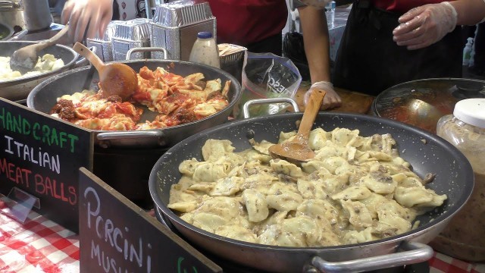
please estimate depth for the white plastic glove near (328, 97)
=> Approximately 1.73 metres.
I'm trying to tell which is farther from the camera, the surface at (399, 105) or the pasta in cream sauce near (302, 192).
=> The surface at (399, 105).
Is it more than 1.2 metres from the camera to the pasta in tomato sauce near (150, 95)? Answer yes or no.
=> Yes.
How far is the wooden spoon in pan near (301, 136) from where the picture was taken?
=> Approximately 1.32 metres.
